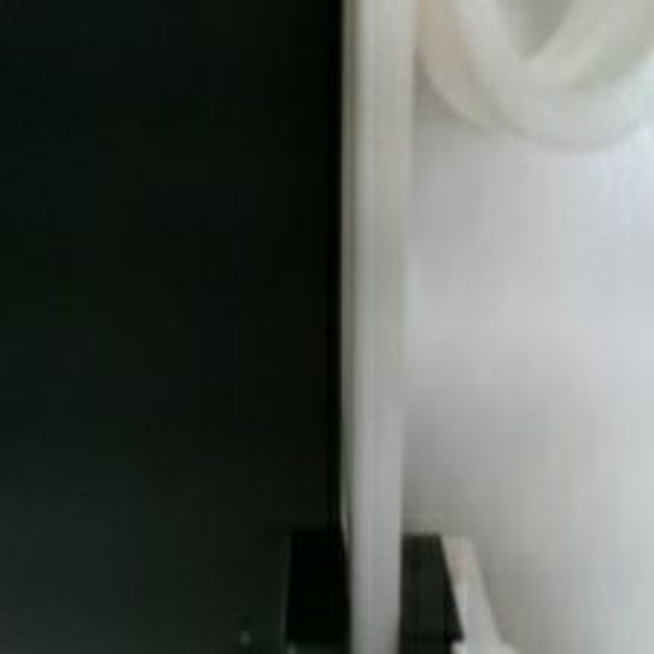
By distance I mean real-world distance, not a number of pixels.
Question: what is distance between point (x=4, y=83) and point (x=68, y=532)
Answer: 61 mm.

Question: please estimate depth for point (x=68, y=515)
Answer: 115 mm.

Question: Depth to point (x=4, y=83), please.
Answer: 102 mm.

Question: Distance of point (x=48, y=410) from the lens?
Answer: 112 mm.

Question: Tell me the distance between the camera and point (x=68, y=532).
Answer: 116 mm.

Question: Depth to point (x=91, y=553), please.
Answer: 117 mm.

